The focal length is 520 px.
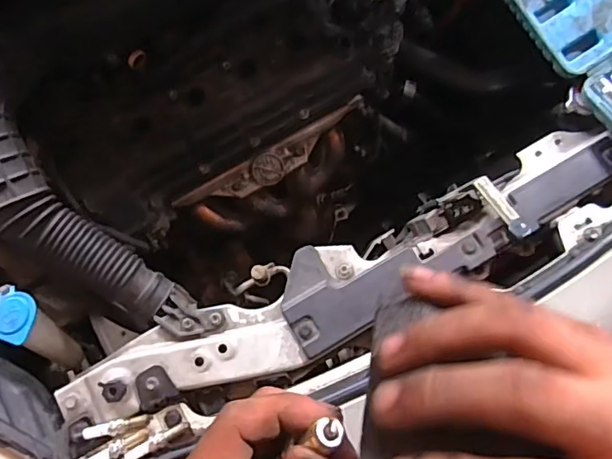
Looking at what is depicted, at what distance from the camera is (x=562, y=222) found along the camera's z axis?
23.40 inches

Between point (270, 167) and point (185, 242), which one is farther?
point (185, 242)

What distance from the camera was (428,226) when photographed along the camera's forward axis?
0.609m

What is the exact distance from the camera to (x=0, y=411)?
0.540 metres

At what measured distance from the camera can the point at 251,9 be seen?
0.679 meters

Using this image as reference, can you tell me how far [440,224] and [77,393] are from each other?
1.473ft

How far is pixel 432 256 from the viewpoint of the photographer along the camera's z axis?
1.964ft

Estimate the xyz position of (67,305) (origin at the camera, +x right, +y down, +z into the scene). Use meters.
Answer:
(-0.362, 0.115, 0.779)

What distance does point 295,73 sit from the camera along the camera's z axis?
0.701 meters

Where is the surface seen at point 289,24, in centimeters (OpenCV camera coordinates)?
(-2.3, -28.0, 70.0)

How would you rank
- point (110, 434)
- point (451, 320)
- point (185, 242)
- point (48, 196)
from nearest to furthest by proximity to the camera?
point (451, 320)
point (110, 434)
point (48, 196)
point (185, 242)

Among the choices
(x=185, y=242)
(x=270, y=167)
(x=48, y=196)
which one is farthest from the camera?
(x=185, y=242)

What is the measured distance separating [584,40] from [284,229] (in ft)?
1.666

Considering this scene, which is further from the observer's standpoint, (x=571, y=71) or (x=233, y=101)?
(x=233, y=101)

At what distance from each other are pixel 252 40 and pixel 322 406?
58.3 centimetres

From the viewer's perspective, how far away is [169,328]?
59.8cm

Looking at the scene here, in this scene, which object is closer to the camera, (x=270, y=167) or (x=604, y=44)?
(x=604, y=44)

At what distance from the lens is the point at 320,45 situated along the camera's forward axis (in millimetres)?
681

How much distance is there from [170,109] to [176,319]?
28.1cm

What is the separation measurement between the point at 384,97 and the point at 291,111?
5.74 inches

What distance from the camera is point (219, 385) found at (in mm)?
579

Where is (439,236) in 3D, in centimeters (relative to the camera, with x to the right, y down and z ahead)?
(16.0, 0.8, 62.8)

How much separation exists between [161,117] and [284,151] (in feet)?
0.609
